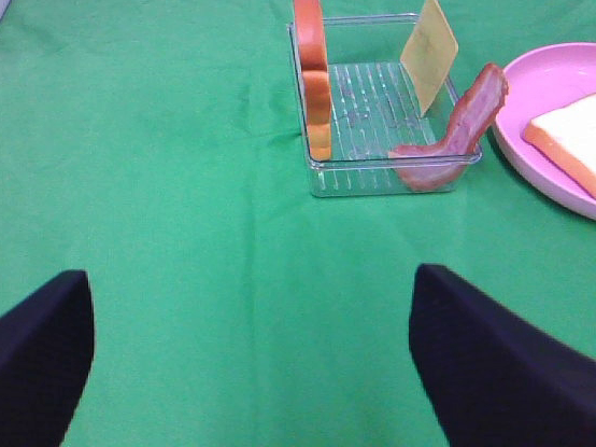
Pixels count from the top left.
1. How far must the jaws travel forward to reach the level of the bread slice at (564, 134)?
32.0 cm
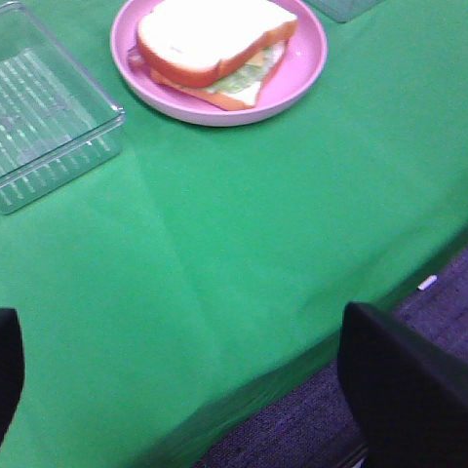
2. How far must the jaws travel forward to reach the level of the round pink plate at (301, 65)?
39.5 cm
